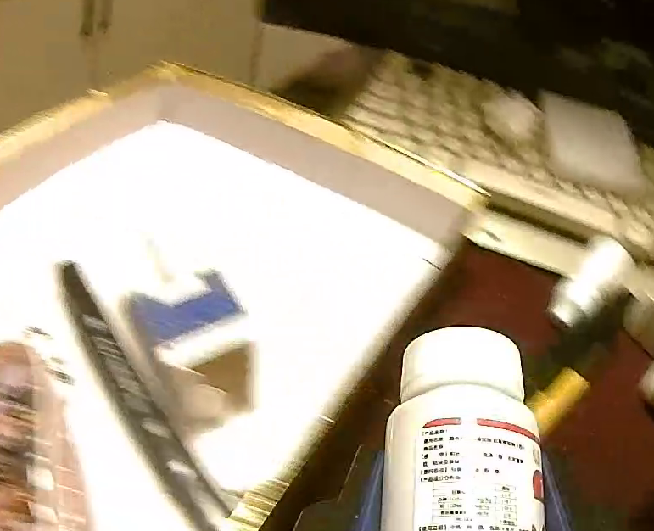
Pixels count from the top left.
<question>What's the distance from my viewpoint to the spot at (395, 9), in inches? Return JSON.</question>
<answer>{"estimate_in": 13.8}</answer>
<question>Depth to the spot at (586, 416), please. (in inches) Return JSON.</question>
<answer>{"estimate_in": 8.2}</answer>
<question>How far does the spot at (484, 35) sit from the spot at (395, 9), in inches? Return JSON.</question>
<answer>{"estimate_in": 2.6}</answer>
